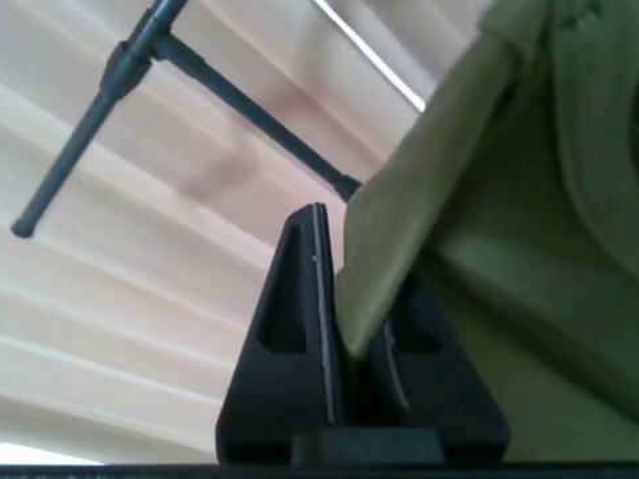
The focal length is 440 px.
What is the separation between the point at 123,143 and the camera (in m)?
0.693

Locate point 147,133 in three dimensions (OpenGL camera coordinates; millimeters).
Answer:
(-287, 177, -710)

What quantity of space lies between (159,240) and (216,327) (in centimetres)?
29.9

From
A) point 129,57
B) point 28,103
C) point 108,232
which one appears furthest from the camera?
point 108,232

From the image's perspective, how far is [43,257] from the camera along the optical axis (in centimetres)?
83.1

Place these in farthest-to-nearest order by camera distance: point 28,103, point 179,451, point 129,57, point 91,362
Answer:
point 179,451 → point 91,362 → point 28,103 → point 129,57

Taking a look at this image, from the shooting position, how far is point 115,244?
0.842 metres

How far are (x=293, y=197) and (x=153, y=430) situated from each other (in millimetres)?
905

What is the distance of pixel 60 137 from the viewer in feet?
2.174

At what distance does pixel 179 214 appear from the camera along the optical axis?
32.65 inches

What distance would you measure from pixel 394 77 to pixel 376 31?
8.5 cm

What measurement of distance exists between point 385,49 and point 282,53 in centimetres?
16.0

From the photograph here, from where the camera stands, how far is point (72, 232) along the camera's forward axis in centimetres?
80.4

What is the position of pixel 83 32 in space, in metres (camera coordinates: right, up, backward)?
(-0.325, 0.285, -0.580)

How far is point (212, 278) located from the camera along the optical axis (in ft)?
3.139

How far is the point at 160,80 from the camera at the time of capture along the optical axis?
675 mm

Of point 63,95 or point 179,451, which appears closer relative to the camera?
point 63,95

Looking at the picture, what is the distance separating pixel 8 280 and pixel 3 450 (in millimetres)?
514

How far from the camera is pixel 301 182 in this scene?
0.847 meters

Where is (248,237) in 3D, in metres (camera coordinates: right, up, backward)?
(-0.142, 0.004, -0.861)

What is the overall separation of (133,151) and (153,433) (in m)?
0.977

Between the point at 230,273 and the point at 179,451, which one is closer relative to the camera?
the point at 230,273

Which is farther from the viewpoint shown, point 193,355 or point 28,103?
point 193,355
